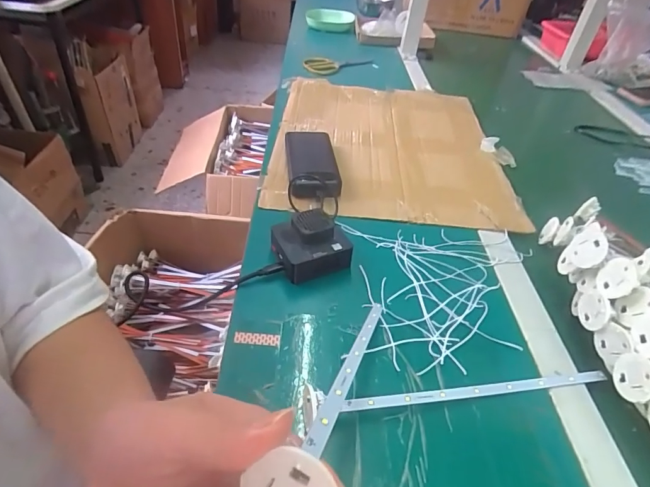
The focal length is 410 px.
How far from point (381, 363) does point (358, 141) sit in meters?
0.458

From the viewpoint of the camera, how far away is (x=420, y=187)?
0.625 m

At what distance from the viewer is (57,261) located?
12.52 inches

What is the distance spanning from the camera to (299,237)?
46.4 cm

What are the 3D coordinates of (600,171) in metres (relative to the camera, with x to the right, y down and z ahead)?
(0.513, -0.134, 0.784)

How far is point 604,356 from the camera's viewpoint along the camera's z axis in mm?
394

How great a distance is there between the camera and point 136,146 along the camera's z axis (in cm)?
227.7

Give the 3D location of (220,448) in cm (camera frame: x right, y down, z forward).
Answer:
(-4.0, 7.8, 15.5)

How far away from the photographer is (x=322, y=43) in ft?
4.229

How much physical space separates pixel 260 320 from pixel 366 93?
0.611 metres

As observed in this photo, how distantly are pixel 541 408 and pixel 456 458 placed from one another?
9.9cm

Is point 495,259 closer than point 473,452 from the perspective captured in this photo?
No

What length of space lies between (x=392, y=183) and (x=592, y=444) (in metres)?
0.403

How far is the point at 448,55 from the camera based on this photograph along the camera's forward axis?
1.247m

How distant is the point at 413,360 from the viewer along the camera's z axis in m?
0.394

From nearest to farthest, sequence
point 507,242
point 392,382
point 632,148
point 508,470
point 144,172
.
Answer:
point 508,470 → point 392,382 → point 507,242 → point 632,148 → point 144,172

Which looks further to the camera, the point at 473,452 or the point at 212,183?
the point at 212,183

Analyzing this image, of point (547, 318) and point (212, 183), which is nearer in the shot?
point (547, 318)

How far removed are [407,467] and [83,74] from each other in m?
2.034

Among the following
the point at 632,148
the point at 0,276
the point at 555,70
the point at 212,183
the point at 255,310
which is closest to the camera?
the point at 0,276

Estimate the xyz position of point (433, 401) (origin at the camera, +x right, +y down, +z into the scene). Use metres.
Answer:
(0.094, 0.137, 0.358)

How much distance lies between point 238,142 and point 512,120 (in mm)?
1094

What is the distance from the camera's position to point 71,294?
0.314m
